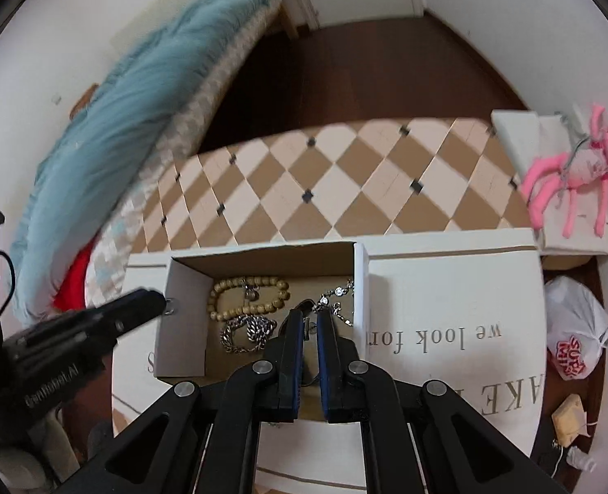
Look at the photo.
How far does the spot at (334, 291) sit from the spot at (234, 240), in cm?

About 13.8 cm

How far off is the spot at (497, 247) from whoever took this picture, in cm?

About 19.2 cm

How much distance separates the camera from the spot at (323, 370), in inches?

About 3.1 in

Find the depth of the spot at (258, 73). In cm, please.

About 135.5 cm

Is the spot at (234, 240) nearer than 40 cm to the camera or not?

Yes

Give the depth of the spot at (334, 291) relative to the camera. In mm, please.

About 230 mm

